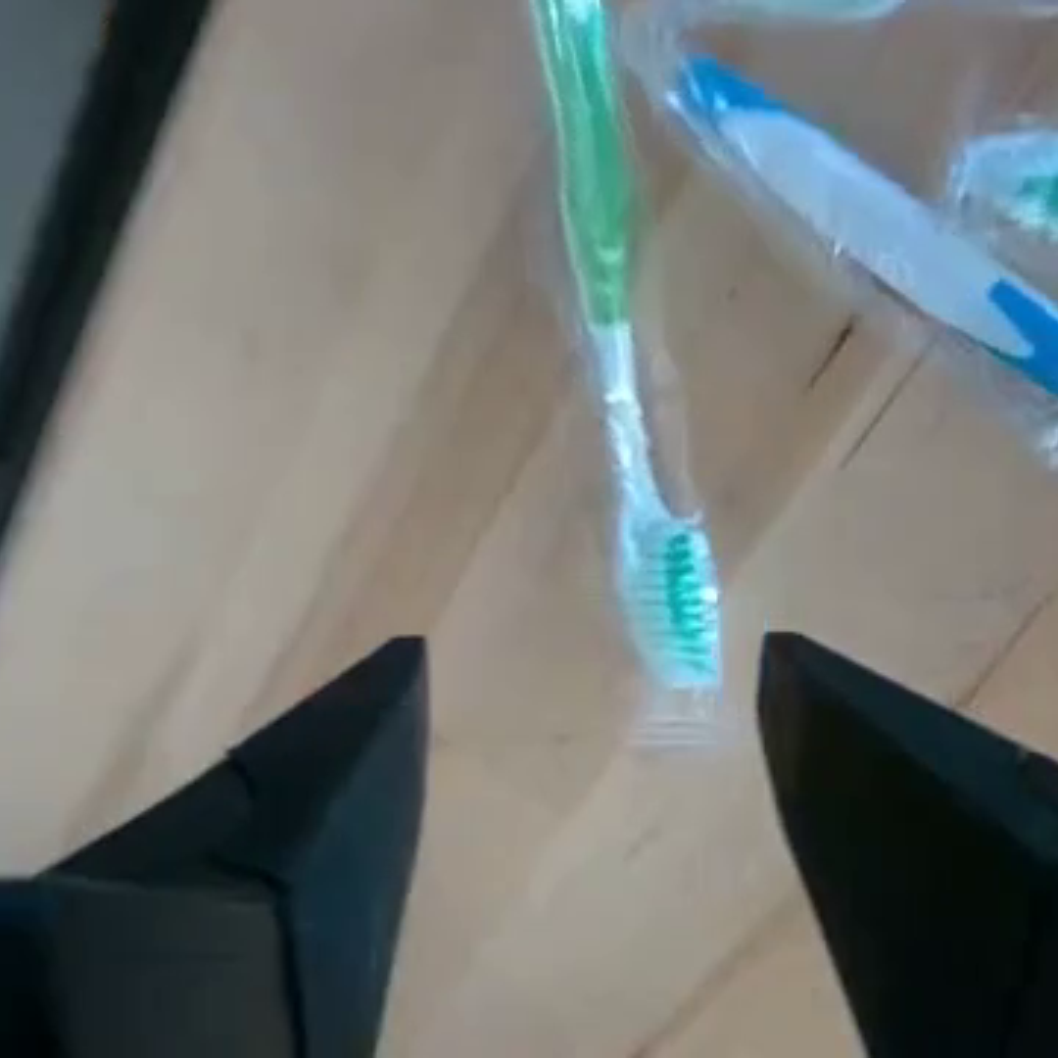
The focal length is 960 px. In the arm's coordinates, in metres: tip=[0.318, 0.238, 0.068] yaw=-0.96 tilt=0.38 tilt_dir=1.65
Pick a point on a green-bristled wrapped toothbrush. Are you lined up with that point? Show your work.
Green-bristled wrapped toothbrush: at (624, 412)
Where the gripper would land: (705, 562)
Offset right in the image ≈ -0.015 m
Offset up in the image ≈ 0.027 m
Image right, in the arm's axes = (cos(yaw), sin(yaw)) = (cos(-0.96), sin(-0.96)) = (0.574, -0.819)
Image up, in the arm's axes = (-sin(yaw), cos(yaw)) = (0.819, 0.574)
Move = offset right * image right + offset up * image up = -0.015 * (0.574, -0.819) + 0.027 * (0.819, 0.574) = (0.014, 0.028) m
Target = tip + move = (0.318, 0.238) + (0.014, 0.028) = (0.332, 0.266) m
Length of the move = sqrt(0.014^2 + 0.028^2) = 0.031 m
Lined up (within 0.02 m)? 0.031 >= 0.02, so no
